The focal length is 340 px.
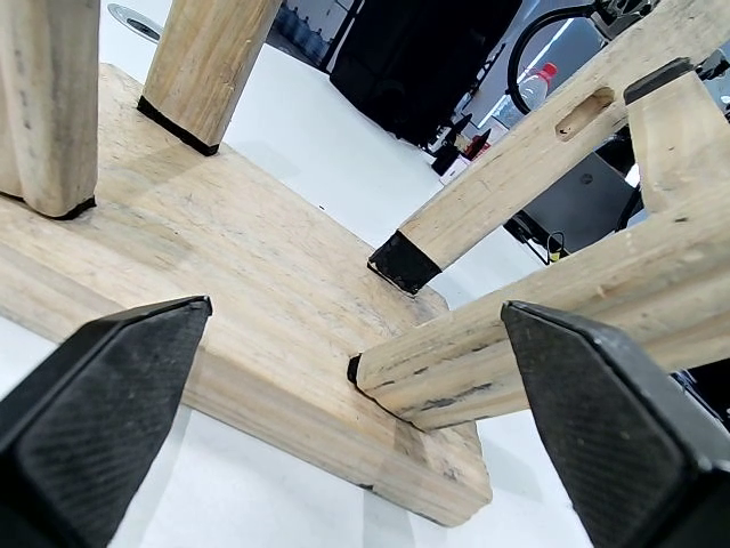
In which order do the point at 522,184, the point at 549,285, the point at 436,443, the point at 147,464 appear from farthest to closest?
the point at 522,184 > the point at 436,443 > the point at 549,285 > the point at 147,464

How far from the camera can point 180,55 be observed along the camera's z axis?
0.539ft

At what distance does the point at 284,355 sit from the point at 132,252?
0.058 m

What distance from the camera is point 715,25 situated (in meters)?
0.150

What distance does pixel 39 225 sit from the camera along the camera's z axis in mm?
96

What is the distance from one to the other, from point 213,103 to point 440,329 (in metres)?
0.158

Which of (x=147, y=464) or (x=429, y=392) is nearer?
(x=147, y=464)

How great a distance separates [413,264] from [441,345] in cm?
10.5

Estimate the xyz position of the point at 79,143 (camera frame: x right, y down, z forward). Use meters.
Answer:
(-0.080, -0.041, 0.096)

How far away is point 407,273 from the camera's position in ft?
0.699

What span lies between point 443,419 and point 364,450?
31mm

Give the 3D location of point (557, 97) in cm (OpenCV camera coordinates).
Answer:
(10.0, -10.1, 17.9)

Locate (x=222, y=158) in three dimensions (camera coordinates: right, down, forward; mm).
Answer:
(-78, -74, 191)

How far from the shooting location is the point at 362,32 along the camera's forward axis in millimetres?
679

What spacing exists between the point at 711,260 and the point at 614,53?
0.476 feet

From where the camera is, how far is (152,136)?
0.537 ft

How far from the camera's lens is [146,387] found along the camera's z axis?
0.070m

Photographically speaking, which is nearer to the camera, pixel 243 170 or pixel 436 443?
pixel 436 443

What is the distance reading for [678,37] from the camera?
15.3cm

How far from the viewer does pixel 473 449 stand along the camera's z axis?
148mm

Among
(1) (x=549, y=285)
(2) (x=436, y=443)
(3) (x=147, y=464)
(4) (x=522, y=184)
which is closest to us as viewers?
(3) (x=147, y=464)

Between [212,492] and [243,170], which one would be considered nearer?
[212,492]
